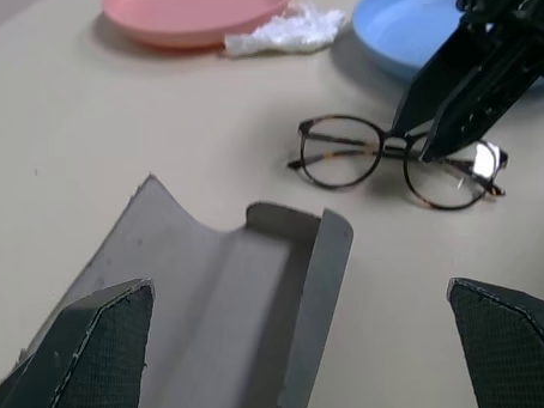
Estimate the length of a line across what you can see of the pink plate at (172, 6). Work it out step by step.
Actual size ≈ 18.0 cm
Edge pixels: (103, 6), (285, 6)
Apparent size = 285 - 103 = 182 px
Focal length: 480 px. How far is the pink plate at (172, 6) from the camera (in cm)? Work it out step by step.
Distance from the camera = focal length * actual size / apparent size = 480 * 18.0 / 182 = 47.5 cm
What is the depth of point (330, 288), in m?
0.216
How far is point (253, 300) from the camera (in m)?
0.241
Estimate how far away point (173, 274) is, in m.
0.257
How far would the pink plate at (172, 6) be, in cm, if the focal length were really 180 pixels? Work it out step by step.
Distance from the camera = focal length * actual size / apparent size = 180 * 18.0 / 182 = 17.8 cm
